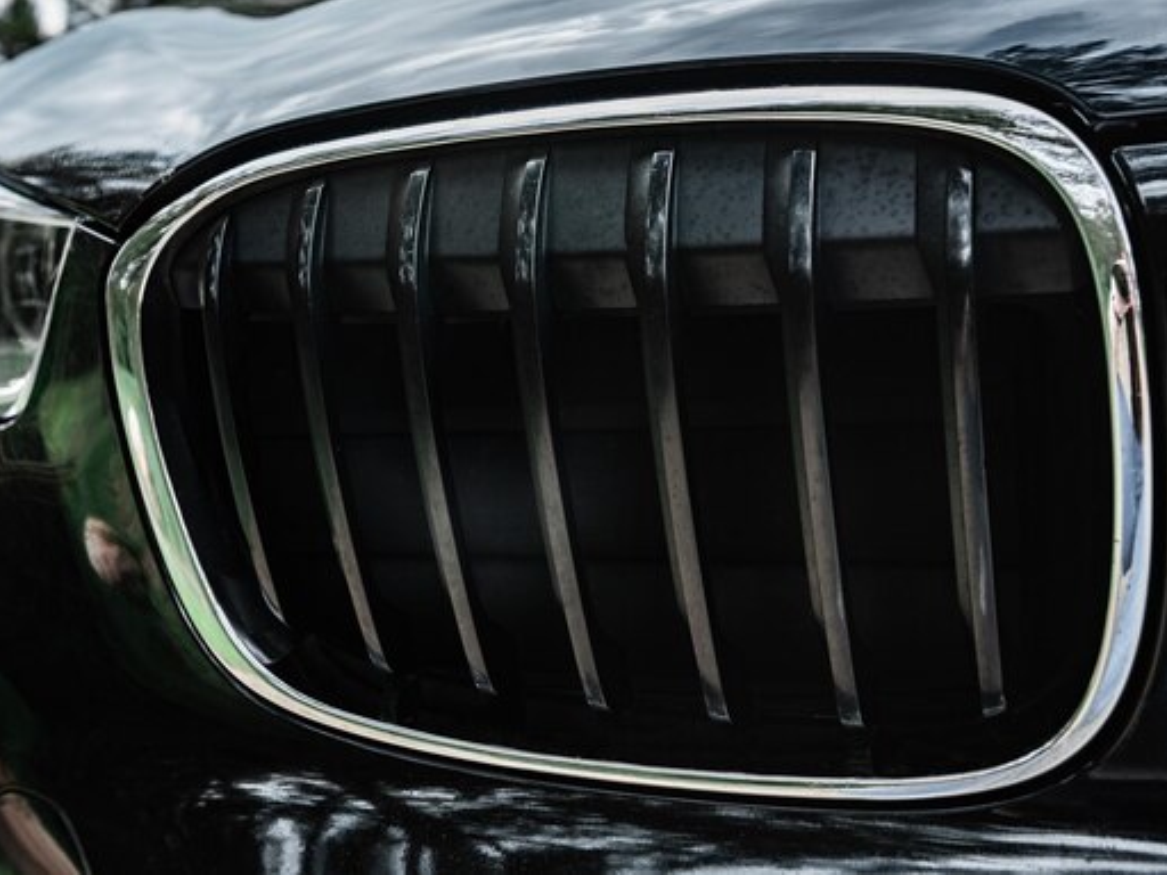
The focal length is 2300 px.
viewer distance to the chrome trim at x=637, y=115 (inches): 34.2
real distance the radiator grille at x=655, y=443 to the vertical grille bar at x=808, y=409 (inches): 2.4
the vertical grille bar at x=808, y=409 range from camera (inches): 32.9
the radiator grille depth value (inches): 34.0
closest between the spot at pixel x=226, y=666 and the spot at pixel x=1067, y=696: spot at pixel x=1067, y=696
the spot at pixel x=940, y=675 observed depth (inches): 34.4
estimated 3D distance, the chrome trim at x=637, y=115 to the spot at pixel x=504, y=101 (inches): 2.3
